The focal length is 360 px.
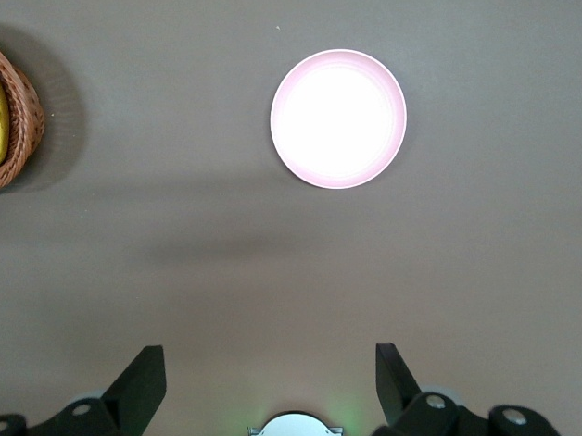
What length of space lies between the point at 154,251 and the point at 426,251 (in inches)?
17.93

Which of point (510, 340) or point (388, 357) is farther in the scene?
point (510, 340)

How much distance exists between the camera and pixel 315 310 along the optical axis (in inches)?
24.38

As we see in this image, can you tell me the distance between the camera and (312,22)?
0.511m

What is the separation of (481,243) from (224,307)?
1.454ft

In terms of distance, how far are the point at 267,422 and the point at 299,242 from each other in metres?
0.369

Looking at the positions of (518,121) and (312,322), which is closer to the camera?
(518,121)

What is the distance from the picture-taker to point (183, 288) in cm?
62.3

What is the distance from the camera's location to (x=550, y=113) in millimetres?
522

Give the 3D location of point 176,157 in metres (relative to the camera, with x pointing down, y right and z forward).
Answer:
(-0.095, -0.181, 0.570)

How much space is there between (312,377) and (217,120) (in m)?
0.477

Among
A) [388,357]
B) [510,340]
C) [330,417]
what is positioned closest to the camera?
[388,357]

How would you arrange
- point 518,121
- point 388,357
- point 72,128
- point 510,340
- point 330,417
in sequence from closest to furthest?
point 388,357
point 518,121
point 72,128
point 510,340
point 330,417

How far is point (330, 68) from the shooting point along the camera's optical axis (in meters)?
0.517

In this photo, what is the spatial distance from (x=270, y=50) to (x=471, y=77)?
0.295m

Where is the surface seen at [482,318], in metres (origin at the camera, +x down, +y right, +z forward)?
(0.173, 0.328, 0.607)

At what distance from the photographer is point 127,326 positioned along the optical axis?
2.125 feet

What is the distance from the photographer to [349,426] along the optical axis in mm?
672

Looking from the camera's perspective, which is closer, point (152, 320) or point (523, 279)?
point (523, 279)

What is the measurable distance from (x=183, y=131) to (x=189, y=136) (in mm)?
12

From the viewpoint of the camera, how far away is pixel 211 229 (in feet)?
1.951

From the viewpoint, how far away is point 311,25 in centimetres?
51.1

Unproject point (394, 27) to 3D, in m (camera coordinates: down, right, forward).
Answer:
(-0.271, 0.147, 0.506)
